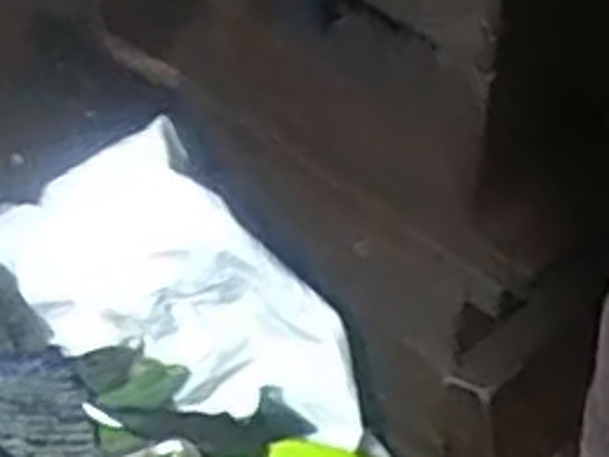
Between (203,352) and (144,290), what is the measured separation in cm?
5.6

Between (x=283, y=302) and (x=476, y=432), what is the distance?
11.5cm

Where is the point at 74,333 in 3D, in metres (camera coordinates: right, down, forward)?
(-0.116, 0.053, 0.653)

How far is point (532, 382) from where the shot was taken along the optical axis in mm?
585

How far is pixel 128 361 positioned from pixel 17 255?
0.258 ft

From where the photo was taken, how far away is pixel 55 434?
25.42 inches

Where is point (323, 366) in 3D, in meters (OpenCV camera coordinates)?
(0.009, 0.070, 0.661)

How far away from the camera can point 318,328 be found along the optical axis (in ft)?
2.120

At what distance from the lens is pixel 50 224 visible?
654 mm

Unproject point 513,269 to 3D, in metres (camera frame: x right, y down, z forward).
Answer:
(0.093, 0.019, 0.585)

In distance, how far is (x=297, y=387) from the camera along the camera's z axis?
2.232 feet

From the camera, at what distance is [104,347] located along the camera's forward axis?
65.2 cm

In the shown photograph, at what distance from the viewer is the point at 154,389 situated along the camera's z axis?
0.672m

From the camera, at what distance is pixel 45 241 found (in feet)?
2.150

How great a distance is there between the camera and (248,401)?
27.32 inches

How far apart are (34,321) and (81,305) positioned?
0.029 metres
